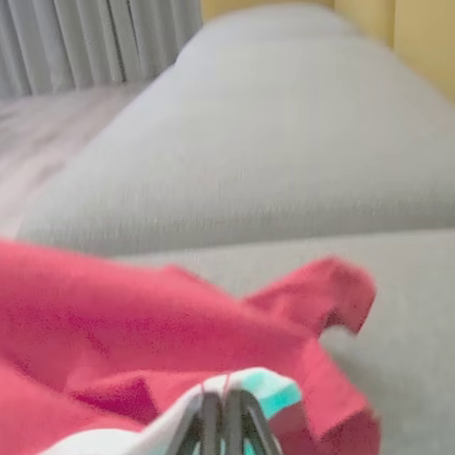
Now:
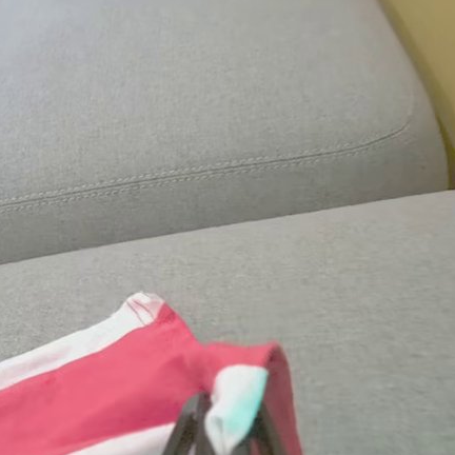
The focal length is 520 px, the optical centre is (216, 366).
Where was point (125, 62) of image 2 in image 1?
[257, 134]
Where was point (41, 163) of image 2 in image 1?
[183, 195]
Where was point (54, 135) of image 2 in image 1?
[196, 176]
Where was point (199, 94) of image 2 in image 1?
[326, 154]
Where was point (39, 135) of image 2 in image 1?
[182, 176]
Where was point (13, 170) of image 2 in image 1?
[157, 199]
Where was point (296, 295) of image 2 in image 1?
out of view
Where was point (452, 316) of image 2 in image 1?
out of view
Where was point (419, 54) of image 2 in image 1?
out of view
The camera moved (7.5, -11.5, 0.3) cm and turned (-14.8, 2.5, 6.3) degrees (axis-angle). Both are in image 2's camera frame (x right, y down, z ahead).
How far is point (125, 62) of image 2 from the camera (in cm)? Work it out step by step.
In image 1: (257, 134)
Lens distortion: small
With the camera's turn undone = (257, 134) rotated by (14.8, -2.5, -6.3) degrees = (201, -55)
Disparity in y = -55 − 62 = -117 px
Pixels from centre = -55 − 366 = -421 px
Depth = (focal length × move down − pixels from centre × move ahead) / disparity = (520 × (-11.5) − (-421) × 0.3) / (-117) = (-5980 − (-126.3)) / (-117) = -5853.7 / (-117) = 50.0 cm
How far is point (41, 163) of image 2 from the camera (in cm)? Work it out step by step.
In image 1: (183, 195)
Lens distortion: small
With the camera's turn undone = (183, 195) rotated by (14.8, -2.5, -6.3) degrees = (125, 34)
Disparity in y = 34 − 163 = -129 px
Pixels from centre = 34 − 366 = -332 px
Depth = (focal length × move down − pixels from centre × move ahead) / disparity = (520 × (-11.5) − (-332) × 0.3) / (-129) = (-5980 − (-99.6)) / (-129) = -5880.4 / (-129) = 45.6 cm
